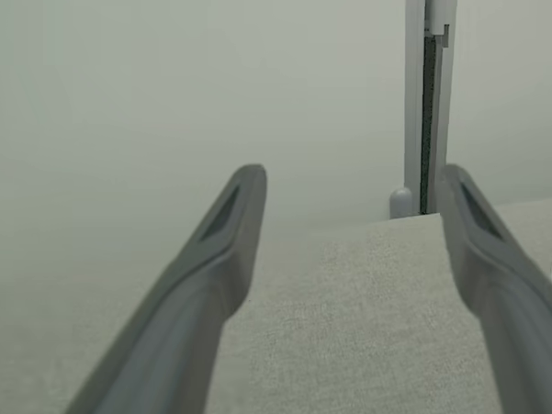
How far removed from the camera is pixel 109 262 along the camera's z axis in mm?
762

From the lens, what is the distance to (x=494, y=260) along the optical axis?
0.243 ft

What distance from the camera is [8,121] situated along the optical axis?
650 millimetres

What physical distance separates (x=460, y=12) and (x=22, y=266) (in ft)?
2.469

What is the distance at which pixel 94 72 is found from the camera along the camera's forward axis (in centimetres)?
62.1

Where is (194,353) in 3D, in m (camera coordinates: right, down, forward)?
(-0.011, 0.021, 0.072)

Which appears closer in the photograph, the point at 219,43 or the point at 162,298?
the point at 162,298

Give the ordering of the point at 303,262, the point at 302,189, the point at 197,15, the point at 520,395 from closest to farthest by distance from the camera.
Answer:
the point at 520,395 < the point at 303,262 < the point at 197,15 < the point at 302,189

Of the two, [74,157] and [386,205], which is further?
[386,205]

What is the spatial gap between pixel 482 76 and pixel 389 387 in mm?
555

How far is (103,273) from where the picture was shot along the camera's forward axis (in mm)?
430

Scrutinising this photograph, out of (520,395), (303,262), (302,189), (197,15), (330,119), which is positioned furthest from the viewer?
(302,189)

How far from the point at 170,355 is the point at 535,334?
5.2 cm

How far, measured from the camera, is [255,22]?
593 mm

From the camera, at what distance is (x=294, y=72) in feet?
2.055

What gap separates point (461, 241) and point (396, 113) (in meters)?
0.617

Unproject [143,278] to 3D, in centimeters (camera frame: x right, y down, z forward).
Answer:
(-10.7, 5.8, 40.8)

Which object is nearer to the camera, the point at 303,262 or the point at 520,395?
the point at 520,395

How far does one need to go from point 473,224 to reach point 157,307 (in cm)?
5.7

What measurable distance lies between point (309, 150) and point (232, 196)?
59.7cm

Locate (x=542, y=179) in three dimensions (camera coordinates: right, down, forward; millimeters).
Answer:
(477, -44, 738)

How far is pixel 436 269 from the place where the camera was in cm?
34.6

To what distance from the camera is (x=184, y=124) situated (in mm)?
660
